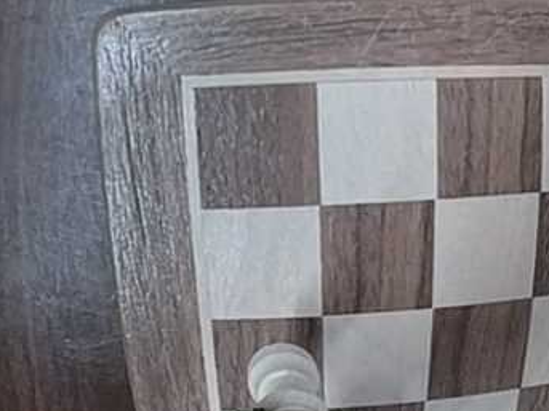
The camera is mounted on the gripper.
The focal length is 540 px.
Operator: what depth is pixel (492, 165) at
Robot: Approximately 13.2 centimetres
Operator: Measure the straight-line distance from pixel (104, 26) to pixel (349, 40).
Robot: Approximately 6.1 centimetres
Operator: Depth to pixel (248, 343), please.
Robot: Approximately 14.6 centimetres
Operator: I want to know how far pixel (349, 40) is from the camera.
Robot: Approximately 12.6 centimetres
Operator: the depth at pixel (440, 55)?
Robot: Approximately 12.6 centimetres
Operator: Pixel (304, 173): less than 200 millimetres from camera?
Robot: Yes
